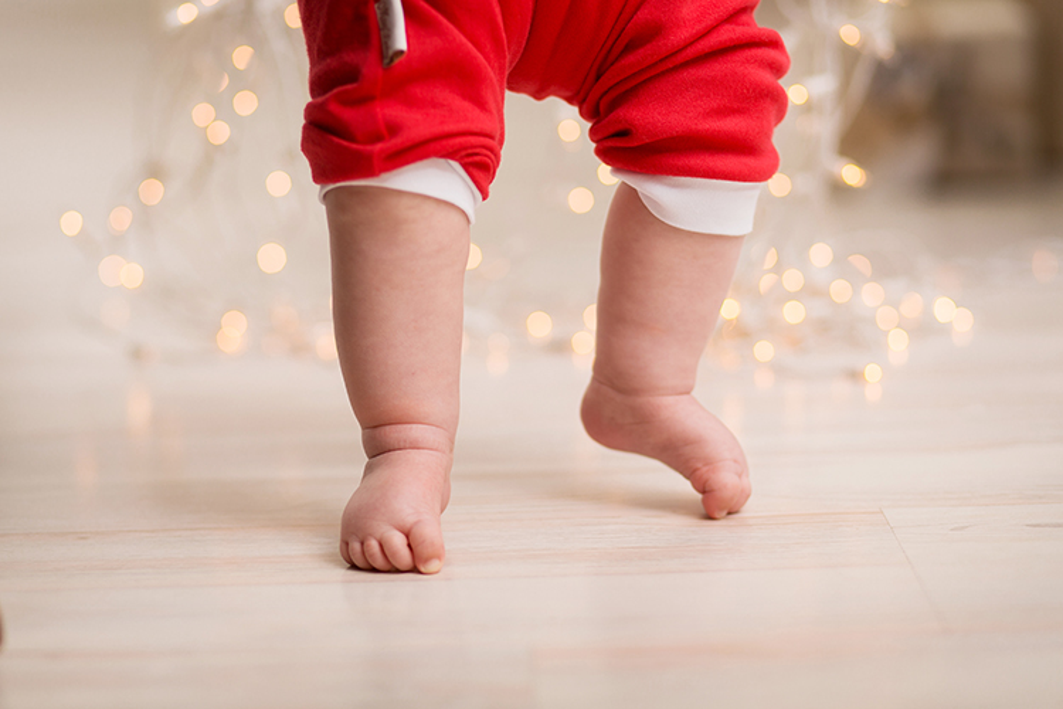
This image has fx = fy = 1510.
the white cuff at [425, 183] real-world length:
8 cm
